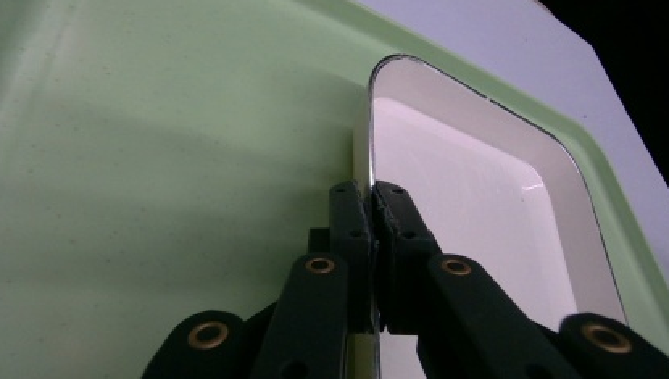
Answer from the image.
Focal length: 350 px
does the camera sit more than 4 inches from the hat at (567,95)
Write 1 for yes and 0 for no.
I can't see the hat here.
Range to the tray at (155,157)? [inches] Use a full sentence.
Relative to the camera, the tray at (155,157) sits at a depth of 4.3 inches.
how far is it point (203,207) to point (242,29)
[inches] Tell me briefly.
The distance separating point (203,207) and point (242,29) is roughly 3.3 inches.
Find the dish. Give the pixel, then the depth in inches.
(469,205), 7.0 inches
From point (41,142), how far is point (184,142)? [inches] Tell me briefly.
Point (41,142) and point (184,142) are 1.4 inches apart.
